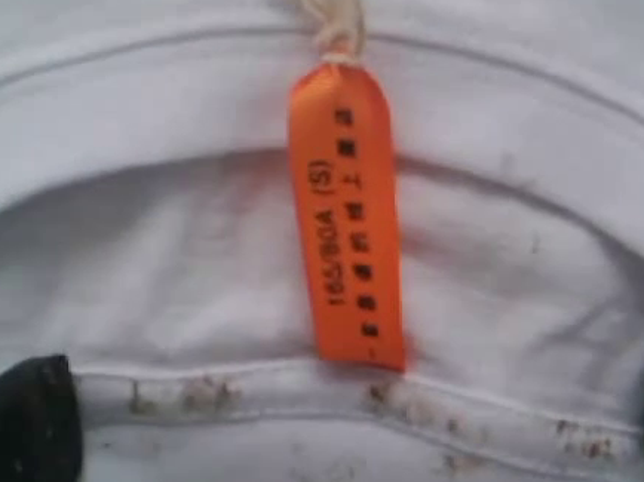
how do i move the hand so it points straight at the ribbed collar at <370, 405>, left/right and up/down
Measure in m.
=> 0.001 metres to the right / 0.002 metres down
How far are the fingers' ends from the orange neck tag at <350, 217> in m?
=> 0.032 metres
